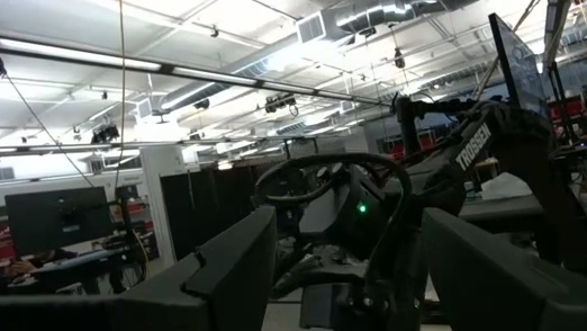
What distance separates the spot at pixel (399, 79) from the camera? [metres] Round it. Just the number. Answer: 5.4
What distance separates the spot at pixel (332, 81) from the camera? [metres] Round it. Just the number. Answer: 5.4
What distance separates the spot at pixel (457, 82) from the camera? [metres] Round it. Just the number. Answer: 5.3
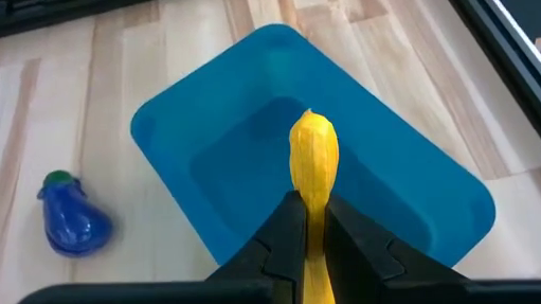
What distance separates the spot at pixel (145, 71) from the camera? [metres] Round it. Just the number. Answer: 0.3
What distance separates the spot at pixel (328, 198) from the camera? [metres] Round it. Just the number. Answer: 0.1
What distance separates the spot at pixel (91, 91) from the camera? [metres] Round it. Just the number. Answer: 0.3
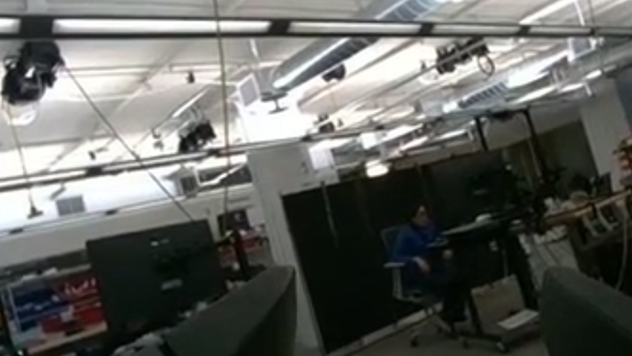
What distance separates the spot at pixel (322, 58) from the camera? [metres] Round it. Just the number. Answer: 5.3
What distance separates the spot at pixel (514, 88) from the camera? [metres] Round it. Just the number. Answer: 5.6
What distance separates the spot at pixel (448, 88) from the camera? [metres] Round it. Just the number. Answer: 5.7
